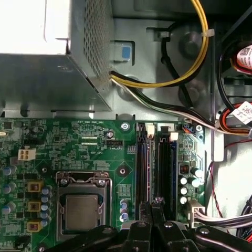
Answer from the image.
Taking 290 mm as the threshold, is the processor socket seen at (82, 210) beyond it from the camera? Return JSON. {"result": false}
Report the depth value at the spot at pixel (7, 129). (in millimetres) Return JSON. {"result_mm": 206}
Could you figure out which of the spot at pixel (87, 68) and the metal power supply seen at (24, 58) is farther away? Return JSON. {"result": "spot at pixel (87, 68)"}
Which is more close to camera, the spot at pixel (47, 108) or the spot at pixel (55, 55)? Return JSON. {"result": "spot at pixel (55, 55)"}
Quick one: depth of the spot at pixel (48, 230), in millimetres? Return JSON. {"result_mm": 200}
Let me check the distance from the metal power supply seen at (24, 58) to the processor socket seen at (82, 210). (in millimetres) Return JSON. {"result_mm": 162}
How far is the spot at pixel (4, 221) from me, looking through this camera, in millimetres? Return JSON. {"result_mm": 201}
